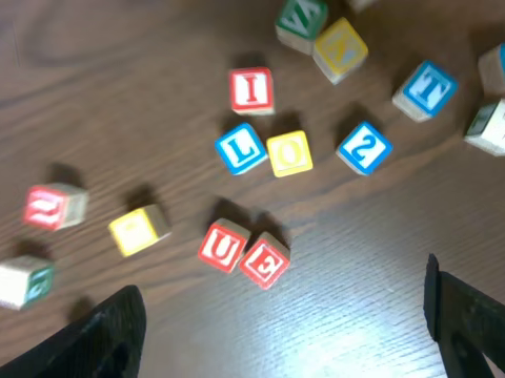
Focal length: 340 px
**Does the wooden block located at column 21, row 277 lie to the left of the claw here?
A. Yes
B. No**
A

**Does the straight-line distance between the gripper's fingertips and the cube located at column 498, row 132 exceed 10 centimeters?
A. Yes
B. No**
A

**On the screen, to get to the cube located at column 498, row 132, which vertical direction does the wooden block located at column 21, row 277 need to take?
A. up
B. down**
A

